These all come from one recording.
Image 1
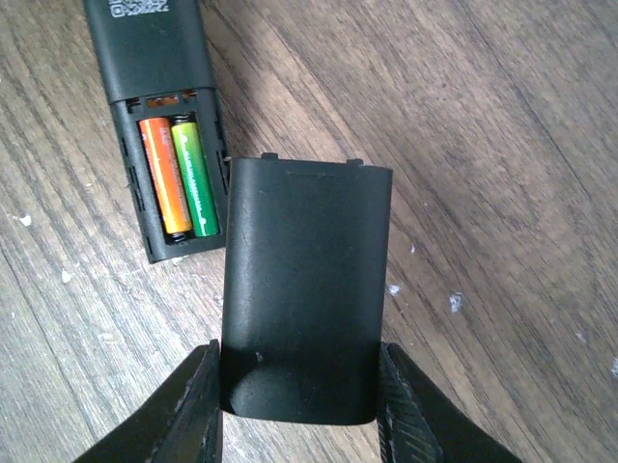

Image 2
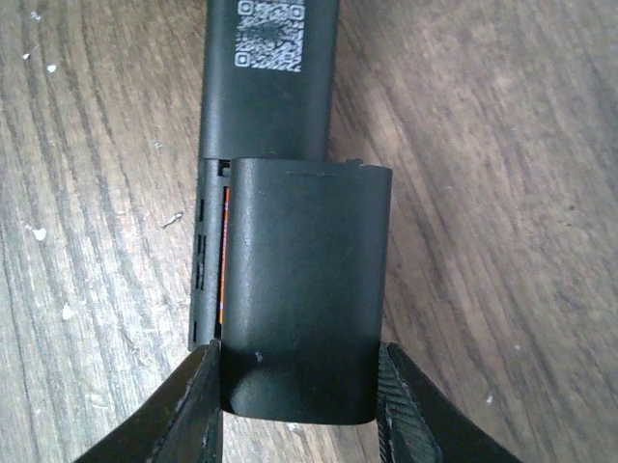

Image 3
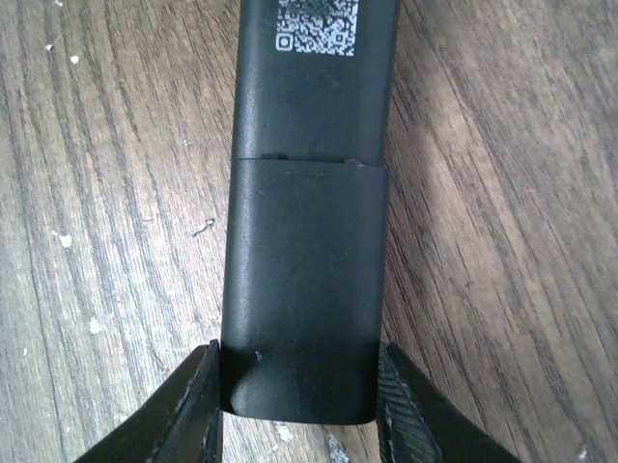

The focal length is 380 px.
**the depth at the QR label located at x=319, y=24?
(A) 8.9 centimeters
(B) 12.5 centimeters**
A

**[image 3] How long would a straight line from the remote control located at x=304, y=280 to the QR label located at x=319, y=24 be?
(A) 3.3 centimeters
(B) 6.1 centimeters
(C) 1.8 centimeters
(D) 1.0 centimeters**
B

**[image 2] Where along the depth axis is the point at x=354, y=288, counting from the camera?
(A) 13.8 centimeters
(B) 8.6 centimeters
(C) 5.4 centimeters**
B

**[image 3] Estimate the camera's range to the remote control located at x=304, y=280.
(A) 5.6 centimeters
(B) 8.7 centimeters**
B

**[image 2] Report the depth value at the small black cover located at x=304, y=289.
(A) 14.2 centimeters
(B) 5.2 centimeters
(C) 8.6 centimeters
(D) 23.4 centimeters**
C

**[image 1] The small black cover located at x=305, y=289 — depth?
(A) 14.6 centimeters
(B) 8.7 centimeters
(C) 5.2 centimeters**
B

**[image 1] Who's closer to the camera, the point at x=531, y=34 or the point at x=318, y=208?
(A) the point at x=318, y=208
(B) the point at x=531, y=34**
A

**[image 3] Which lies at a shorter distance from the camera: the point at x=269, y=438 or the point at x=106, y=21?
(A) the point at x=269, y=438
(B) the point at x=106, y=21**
A

